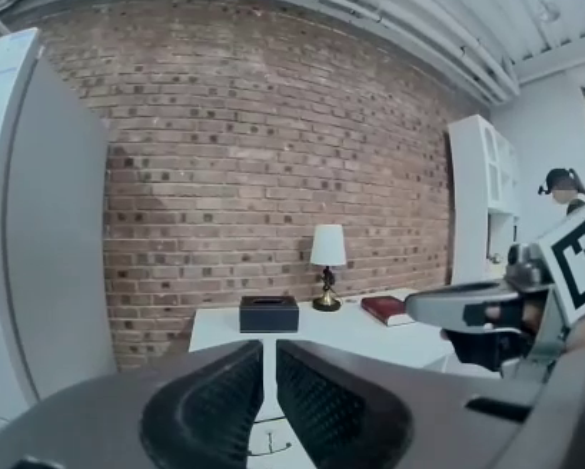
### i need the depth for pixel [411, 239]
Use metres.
That's 1.312 m.

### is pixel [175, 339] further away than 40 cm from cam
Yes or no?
yes

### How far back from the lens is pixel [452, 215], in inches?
It's about 58.9 in away.

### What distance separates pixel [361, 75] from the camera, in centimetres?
It's about 113.6 cm away.

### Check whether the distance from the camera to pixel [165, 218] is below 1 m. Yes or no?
yes

